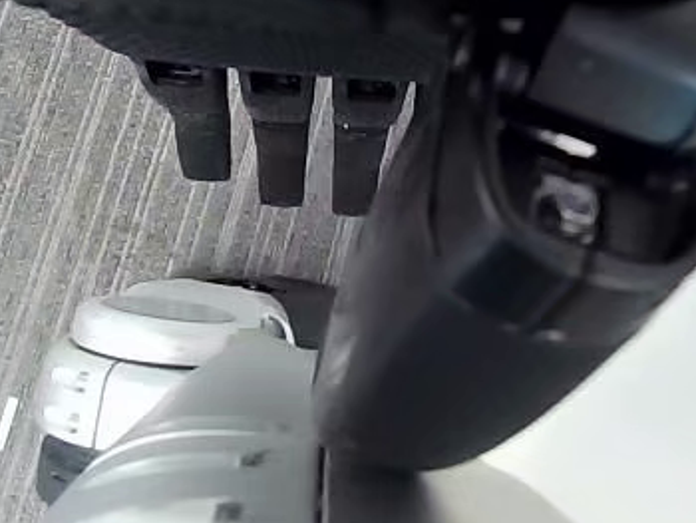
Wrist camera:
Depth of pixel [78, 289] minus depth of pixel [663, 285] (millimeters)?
565 millimeters
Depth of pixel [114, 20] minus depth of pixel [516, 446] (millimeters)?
-443 millimeters
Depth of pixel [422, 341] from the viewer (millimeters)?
64 millimeters
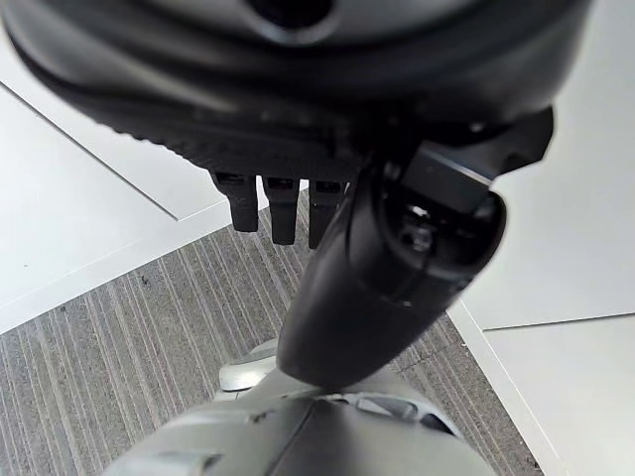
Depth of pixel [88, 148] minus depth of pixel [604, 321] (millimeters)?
117 millimeters
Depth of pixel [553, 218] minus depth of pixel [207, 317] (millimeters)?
-386 millimeters
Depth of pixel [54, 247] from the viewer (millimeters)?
487 millimeters
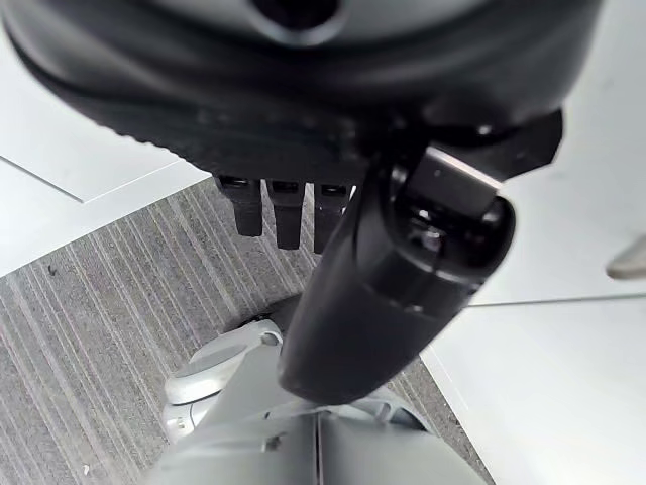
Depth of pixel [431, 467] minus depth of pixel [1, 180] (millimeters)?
-294 millimeters
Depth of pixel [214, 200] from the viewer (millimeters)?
624 millimeters
